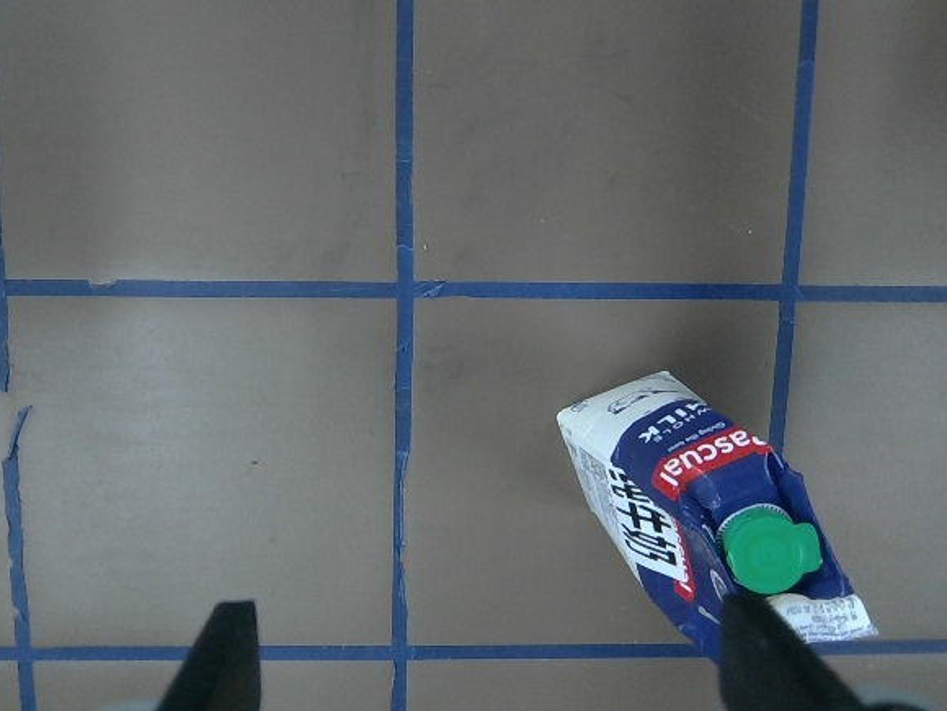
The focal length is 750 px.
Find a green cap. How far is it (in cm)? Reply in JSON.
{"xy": [771, 551], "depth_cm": 29.1}
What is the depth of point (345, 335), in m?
0.465
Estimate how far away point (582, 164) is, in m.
0.453
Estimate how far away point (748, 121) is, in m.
0.452
